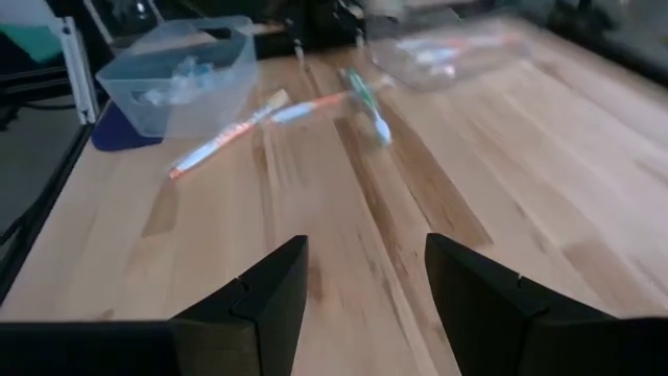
Which one is deeper in the image, the point at column 198, row 182 or the point at column 457, row 219? Answer in a sentence.
The point at column 198, row 182 is further.

Could you tell me how far apart the point at column 198, row 182 and the point at column 457, row 219 really are? Roughly is fine. Answer in a sentence.
They're about 10 in apart.

Estimate the distance between the camera and the point at column 477, row 243. Roughly is fine. Answer in a sentence.
It's about 11 in away.

What's the range from the camera to the point at column 122, row 206? Roughly is fine. Tell me briefly.
Approximately 14 in.

Given the point at column 446, row 207 and the point at column 446, row 94, return the one closer to the camera. Tell me briefly.
the point at column 446, row 207

What distance is there between the point at column 122, row 206 and the point at column 446, row 94? Roughly is fine. Tell me briefly.
roughly 16 in

If I'm looking through this camera, how far away is the point at column 626, row 114? Roughly is fine. Tell me briefly.
Maybe 15 in.

